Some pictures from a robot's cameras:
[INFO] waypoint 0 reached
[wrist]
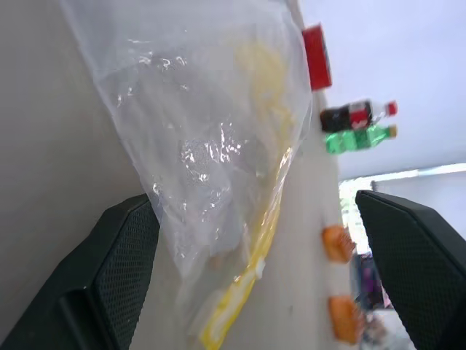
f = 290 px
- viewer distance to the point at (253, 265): 0.131 m
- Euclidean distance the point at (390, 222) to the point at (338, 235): 0.344 m
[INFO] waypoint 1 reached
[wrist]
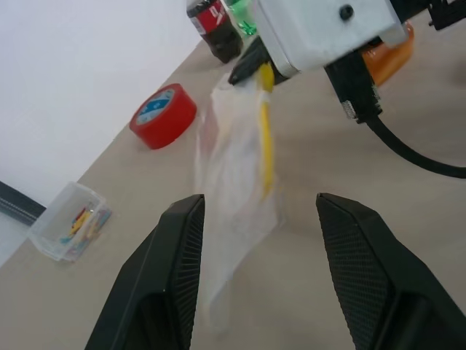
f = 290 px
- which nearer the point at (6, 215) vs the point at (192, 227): The point at (192, 227)
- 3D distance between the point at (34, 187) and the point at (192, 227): 0.825 m
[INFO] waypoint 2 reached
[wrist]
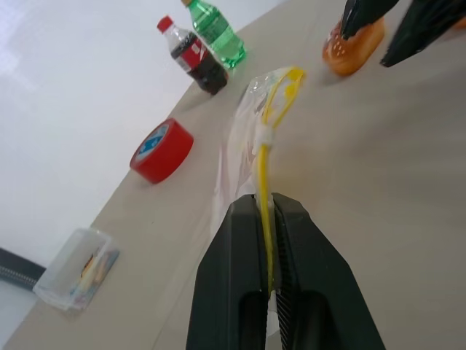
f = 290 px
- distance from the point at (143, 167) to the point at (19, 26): 0.540 m
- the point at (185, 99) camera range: 0.696 m
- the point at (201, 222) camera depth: 0.312 m
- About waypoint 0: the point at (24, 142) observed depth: 0.071 m
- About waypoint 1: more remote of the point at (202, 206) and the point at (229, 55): The point at (229, 55)
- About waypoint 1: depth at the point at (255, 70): 0.190 m
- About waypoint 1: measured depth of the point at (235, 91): 0.207 m
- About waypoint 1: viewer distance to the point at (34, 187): 0.733 m
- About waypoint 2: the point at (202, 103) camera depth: 0.594 m
